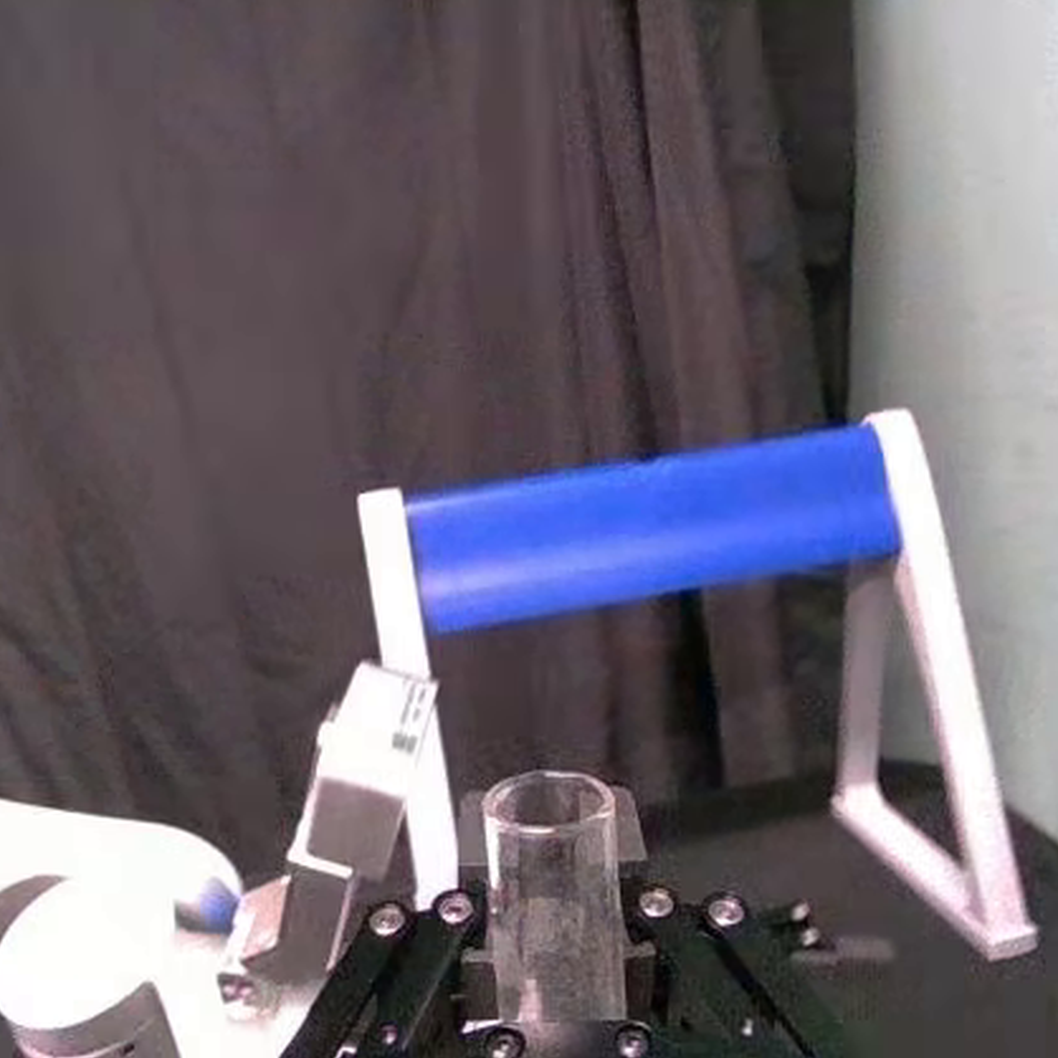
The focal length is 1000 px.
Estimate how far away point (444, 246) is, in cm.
112.7
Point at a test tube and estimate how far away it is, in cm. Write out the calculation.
Location: (570, 882)
Edge pixels: (490, 898), (619, 893)
Size in pixels = sqrt((619 - 490)^2 + (898 - 893)^2) = 129 px
True size: about 1.8 cm
Distance = focal length * true size / size in pixels = 1000 * 1.8 / 129 = 14.0 cm
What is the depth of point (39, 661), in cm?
124.4
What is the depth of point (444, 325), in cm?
113.4
